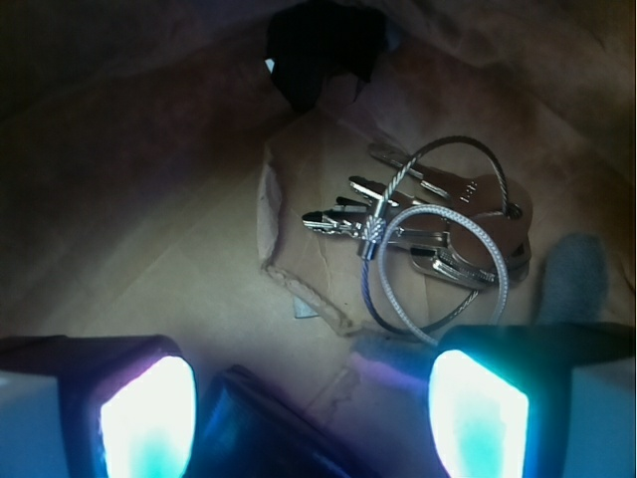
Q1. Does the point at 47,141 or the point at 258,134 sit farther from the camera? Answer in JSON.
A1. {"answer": "point at 258,134"}

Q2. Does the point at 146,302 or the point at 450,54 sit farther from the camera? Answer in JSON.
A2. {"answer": "point at 146,302"}

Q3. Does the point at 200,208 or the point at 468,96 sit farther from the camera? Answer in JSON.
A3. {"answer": "point at 200,208"}

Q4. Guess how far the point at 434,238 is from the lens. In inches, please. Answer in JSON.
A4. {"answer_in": 3.6}

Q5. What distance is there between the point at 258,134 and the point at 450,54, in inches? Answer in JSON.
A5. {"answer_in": 2.6}

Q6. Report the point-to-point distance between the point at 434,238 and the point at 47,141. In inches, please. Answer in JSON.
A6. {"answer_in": 4.4}

